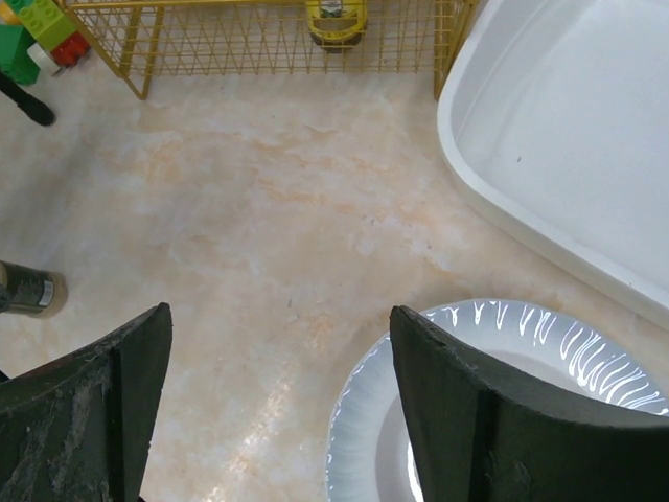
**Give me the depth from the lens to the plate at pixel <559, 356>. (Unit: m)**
0.291m

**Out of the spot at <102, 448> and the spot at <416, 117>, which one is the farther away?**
The spot at <416, 117>

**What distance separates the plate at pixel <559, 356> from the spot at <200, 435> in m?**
0.249m

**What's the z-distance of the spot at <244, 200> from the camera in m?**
0.362m

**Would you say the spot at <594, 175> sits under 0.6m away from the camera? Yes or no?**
Yes

